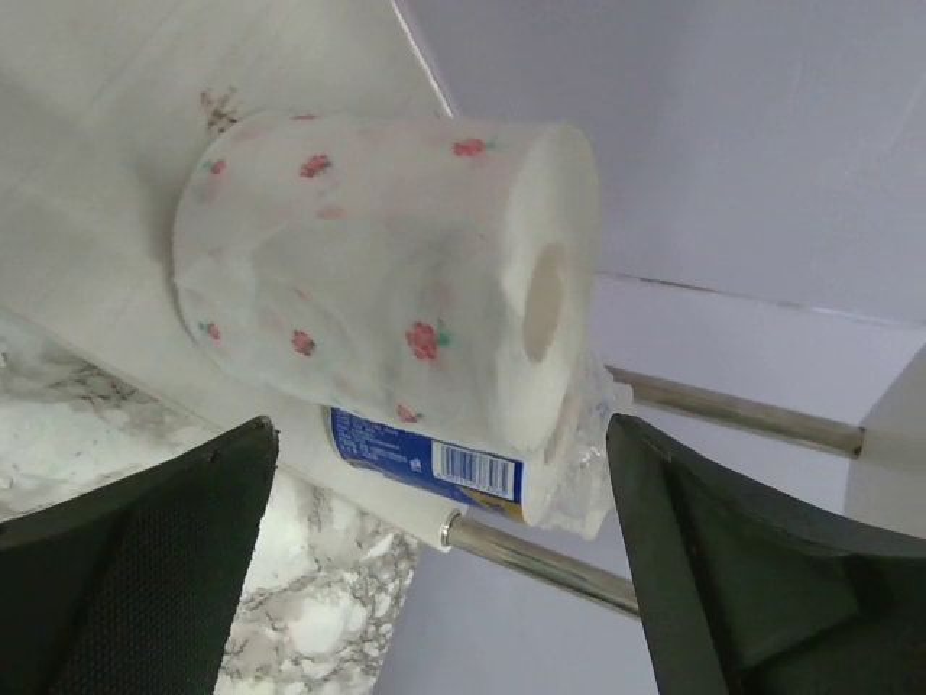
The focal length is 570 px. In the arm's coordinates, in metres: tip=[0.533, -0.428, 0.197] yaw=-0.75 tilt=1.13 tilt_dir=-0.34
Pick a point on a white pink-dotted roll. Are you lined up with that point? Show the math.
White pink-dotted roll: pixel (384, 275)
Going straight down, the gripper lands at: (166, 341)
Gap right in the picture ≈ 0.007 m
Gap up in the picture ≈ 0.037 m
Picture right, in the arm's axes = (cos(yaw), sin(yaw)) = (cos(-0.75), sin(-0.75)) = (0.732, -0.682)
Picture up, in the arm's axes = (-sin(yaw), cos(yaw)) = (0.682, 0.732)
Move = gap right × picture right + gap up × picture up = 0.007 × (0.732, -0.682) + 0.037 × (0.682, 0.732) = (0.030, 0.022) m
Target = tip + move = (0.533, -0.428) + (0.030, 0.022) = (0.563, -0.406) m
Length of the move = √(0.030² + 0.022²) = 0.037 m
Lined up (within 0.02 m)? 0.037 ≥ 0.02, so no
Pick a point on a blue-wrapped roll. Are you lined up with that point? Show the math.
Blue-wrapped roll: pixel (420, 461)
Going straight down, the gripper lands at: (166, 341)
Gap right in the picture ≈ 0.067 m
Gap up in the picture ≈ -0.079 m
Picture right, in the arm's axes = (cos(yaw), sin(yaw)) = (cos(-0.75), sin(-0.75)) = (0.732, -0.682)
Picture up, in the arm's axes = (-sin(yaw), cos(yaw)) = (0.682, 0.732)
Move = gap right × picture right + gap up × picture up = 0.067 × (0.732, -0.682) + (-0.079) × (0.682, 0.732) = (-0.005, -0.104) m
Target = tip + move = (0.533, -0.428) + (-0.005, -0.104) = (0.528, -0.532) m
Length of the move = √((-0.005)² + (-0.104)²) = 0.104 m
Lined up (within 0.02 m)? 0.104 ≥ 0.02, so no
